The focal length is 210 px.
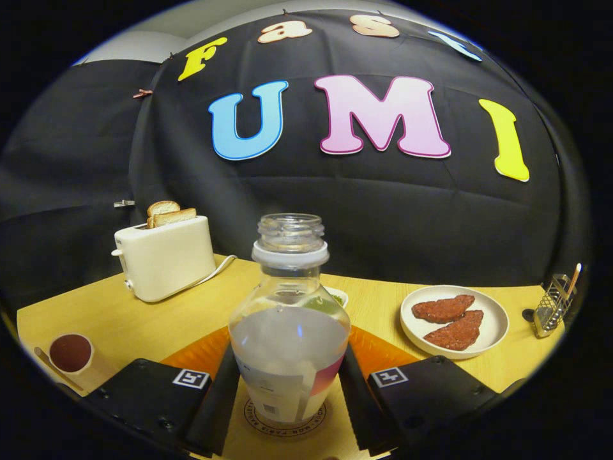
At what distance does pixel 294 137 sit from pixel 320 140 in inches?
2.98

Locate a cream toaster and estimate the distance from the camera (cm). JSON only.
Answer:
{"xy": [165, 255], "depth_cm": 33.6}

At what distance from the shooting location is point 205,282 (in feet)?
1.439

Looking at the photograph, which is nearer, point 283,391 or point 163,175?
point 283,391

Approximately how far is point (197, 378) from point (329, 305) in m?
0.075

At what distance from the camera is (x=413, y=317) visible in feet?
0.908

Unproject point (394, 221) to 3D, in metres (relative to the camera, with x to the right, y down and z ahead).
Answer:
(0.221, -0.026, 0.495)

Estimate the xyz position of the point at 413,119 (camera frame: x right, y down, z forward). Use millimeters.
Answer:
(284, -332, 419)

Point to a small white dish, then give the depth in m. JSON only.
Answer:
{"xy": [340, 294], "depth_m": 0.369}

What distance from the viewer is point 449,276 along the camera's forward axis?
1.523 feet

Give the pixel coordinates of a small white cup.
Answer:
[70,352]

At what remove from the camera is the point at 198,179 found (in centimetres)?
66.8

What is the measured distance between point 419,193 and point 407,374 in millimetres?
496

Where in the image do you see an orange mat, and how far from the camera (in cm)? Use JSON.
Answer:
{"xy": [382, 351], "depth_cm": 9.1}

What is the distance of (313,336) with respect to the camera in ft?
0.267

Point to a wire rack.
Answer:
(551, 310)

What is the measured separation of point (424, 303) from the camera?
299 millimetres

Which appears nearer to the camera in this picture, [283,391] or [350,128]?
[283,391]

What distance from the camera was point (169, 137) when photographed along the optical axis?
2.269ft

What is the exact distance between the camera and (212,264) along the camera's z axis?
0.461 metres

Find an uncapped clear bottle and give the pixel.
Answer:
(290, 320)

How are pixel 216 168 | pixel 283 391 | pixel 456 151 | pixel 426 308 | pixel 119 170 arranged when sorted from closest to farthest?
pixel 283 391
pixel 426 308
pixel 456 151
pixel 216 168
pixel 119 170

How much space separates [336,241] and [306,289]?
470 mm
